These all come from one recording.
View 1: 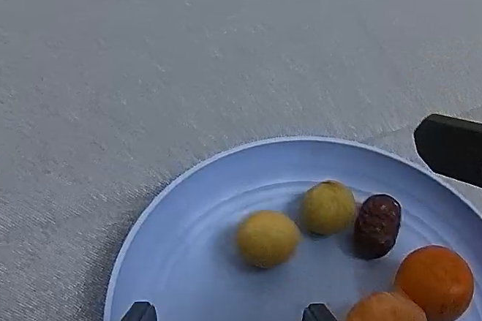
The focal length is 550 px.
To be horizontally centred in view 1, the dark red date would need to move left.
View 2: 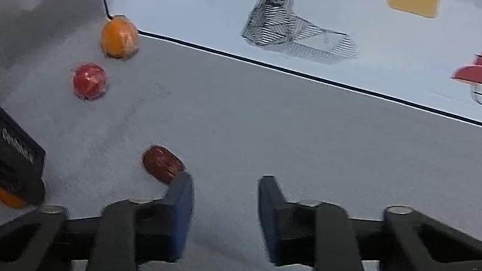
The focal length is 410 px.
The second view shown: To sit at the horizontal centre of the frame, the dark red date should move right.
